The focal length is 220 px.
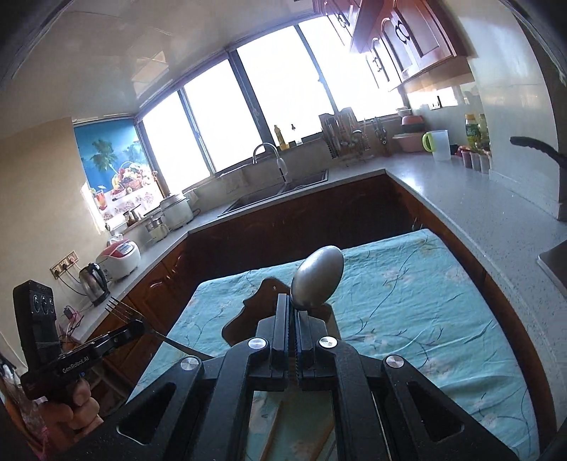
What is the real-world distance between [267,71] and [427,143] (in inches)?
60.27

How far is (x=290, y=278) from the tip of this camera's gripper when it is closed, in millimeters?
464

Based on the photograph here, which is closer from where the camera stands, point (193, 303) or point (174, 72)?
point (193, 303)

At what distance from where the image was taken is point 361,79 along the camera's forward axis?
55.67 inches

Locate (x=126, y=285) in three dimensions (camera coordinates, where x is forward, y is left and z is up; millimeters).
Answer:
(966, 908, -240)

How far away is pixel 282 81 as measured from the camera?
1.55 meters

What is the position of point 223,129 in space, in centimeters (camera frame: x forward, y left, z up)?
(185.8, 63.0, 110.6)

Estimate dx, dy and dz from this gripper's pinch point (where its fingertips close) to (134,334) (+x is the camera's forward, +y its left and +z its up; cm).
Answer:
(4.5, 16.4, -6.0)

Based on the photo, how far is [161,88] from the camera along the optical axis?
63.91 inches

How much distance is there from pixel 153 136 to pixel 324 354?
9.037 feet

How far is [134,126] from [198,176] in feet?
3.61

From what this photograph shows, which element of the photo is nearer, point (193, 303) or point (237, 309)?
point (237, 309)

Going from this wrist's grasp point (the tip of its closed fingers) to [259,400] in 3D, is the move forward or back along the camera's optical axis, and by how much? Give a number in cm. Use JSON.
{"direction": "forward", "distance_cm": 16.7}

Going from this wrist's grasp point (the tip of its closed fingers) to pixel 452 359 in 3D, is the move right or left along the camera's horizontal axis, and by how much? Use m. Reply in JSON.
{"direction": "right", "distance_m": 0.244}

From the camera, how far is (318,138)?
162.6cm

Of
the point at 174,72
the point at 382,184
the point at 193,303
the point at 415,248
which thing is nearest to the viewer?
the point at 415,248

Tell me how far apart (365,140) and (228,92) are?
136.1cm

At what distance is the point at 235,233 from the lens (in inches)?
58.16

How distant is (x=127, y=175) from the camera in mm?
1709

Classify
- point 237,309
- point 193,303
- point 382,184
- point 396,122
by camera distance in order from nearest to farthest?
point 237,309, point 193,303, point 382,184, point 396,122

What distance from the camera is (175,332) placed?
539 mm

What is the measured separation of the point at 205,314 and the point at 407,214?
92.0cm

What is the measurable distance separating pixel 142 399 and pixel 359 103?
204.3 cm

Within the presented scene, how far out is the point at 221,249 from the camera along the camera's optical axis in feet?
5.12

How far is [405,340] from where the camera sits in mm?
297

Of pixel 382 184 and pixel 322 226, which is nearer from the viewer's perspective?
pixel 382 184

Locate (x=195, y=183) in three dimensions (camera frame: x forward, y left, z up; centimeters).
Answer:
(210.1, 97.4, 63.4)
